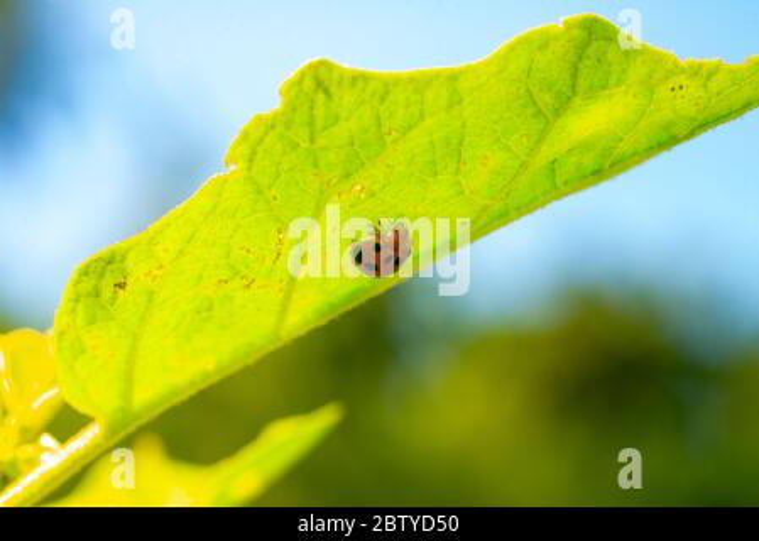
Say which is nearer to the lens: the green leaf @ [198, 479] or the surface at [563, 117].
Answer: The surface at [563, 117]
How far is the surface at [563, 117] away from the green leaf @ [198, 479]? Round it. Don't use digits.
Answer: Six centimetres
i need the depth for the ladybug shell
Round it. Don't use digits.
Answer: Seventeen centimetres
Estimate how far the surface at [53, 399] lies from the ladybug shell @ [382, 252] in the physical scene. Round it. Don't use digits.
Answer: Four centimetres
Say how far the surface at [332, 305] is from the surface at [71, 372]. Round it. Don't use digits.
Answer: Three centimetres
Say the depth of the surface at [53, 399]. Round it. Don't use digits.
Answer: Seventeen centimetres
So how far away from us is the surface at [71, 372] in this picture? Round it. Don't use digits.
Answer: Seventeen centimetres
Please report the distance between the lens and the surface at [332, 305]. Round it. Don't use digits.
Answer: Eighteen centimetres
